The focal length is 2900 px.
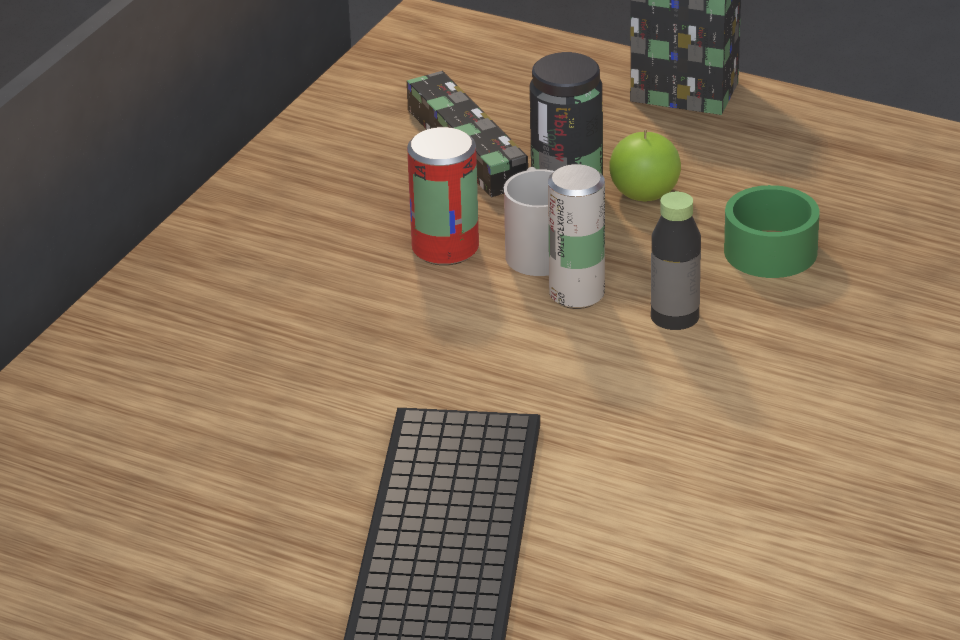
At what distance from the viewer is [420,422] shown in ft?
8.505

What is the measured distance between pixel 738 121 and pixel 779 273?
11.47 inches

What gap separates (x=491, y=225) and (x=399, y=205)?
10.1 centimetres

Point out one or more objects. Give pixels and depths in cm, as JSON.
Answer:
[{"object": "jar", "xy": [566, 112], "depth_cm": 281.8}]

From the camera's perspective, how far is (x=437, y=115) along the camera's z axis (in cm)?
299.2

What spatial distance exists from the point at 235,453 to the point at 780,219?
0.617m

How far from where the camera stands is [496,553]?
2439 millimetres

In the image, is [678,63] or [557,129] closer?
[557,129]

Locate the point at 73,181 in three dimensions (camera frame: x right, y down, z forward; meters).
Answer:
(-0.406, -0.138, 2.897)

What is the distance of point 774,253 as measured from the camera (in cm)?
277.7

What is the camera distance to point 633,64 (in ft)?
9.979

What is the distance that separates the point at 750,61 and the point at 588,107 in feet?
5.427

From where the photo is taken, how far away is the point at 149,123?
3001mm

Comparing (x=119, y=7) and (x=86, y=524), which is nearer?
(x=86, y=524)

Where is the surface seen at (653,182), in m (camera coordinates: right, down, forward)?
(0.172, -0.136, 2.871)

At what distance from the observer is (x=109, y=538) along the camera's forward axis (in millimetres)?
2495

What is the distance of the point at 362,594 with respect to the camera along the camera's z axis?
2405 mm

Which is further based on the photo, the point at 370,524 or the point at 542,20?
the point at 542,20
